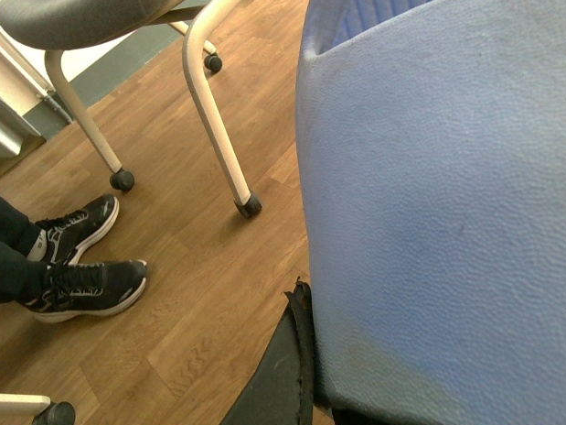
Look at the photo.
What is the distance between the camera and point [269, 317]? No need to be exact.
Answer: 25 inches
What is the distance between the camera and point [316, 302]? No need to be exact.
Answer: 3 inches
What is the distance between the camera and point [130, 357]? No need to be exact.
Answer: 27 inches
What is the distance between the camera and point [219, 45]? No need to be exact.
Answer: 54 inches
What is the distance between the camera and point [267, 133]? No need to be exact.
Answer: 37 inches
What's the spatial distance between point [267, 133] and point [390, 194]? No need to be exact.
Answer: 35 inches
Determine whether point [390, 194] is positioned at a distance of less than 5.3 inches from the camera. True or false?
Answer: True
